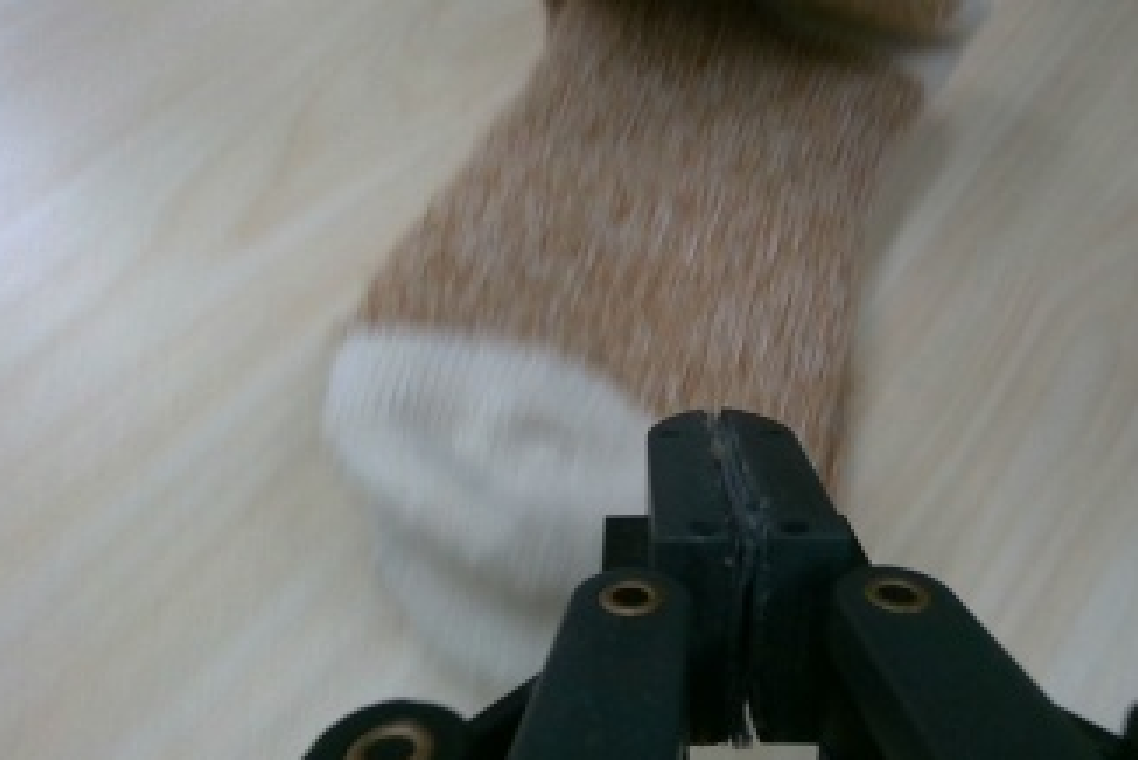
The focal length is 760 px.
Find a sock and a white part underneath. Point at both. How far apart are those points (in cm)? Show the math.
Sock: pixel (611, 288), depth: about 17.6 cm
White part underneath: pixel (488, 436), depth: about 14.9 cm
Gap across the image: about 4.0 cm
Depth gap = 17.6 - 14.9 = 2.7 cm
Straight-line distance = sqrt(gap across the image^2 + depth gap^2) = sqrt(4.0^2 + 2.7^2) = 4.8 cm
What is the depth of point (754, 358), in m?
0.171
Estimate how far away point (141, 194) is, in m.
0.189
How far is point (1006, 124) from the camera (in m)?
0.214
